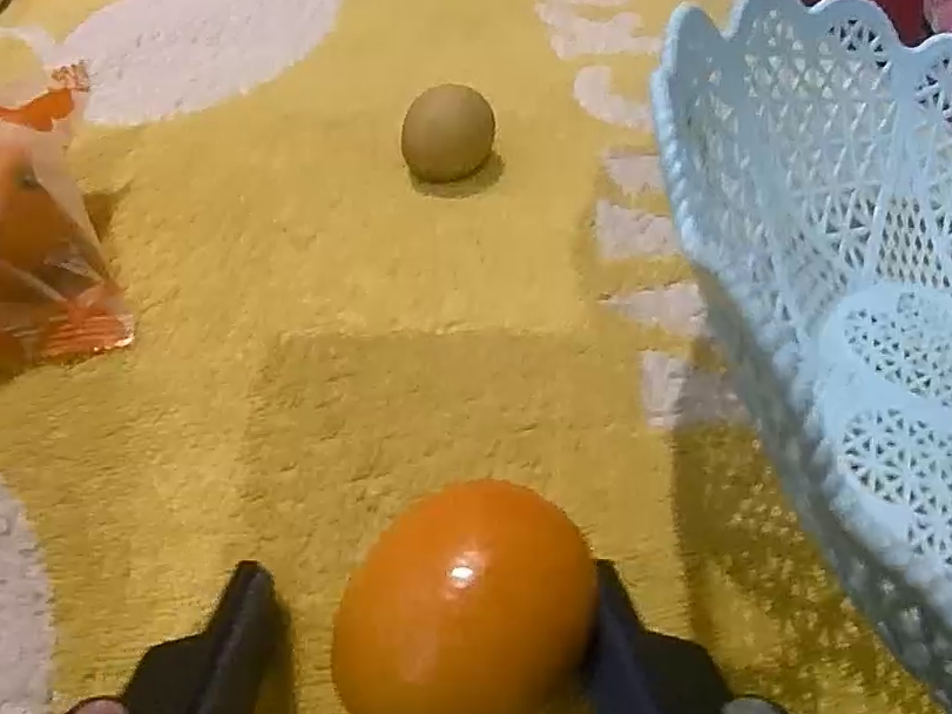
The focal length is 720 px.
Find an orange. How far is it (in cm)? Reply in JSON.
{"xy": [468, 612], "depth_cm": 9.3}
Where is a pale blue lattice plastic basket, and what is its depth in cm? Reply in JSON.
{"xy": [931, 283], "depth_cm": 16.2}
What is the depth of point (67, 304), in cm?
16.5
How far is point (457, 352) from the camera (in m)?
0.160
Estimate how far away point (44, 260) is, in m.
0.160
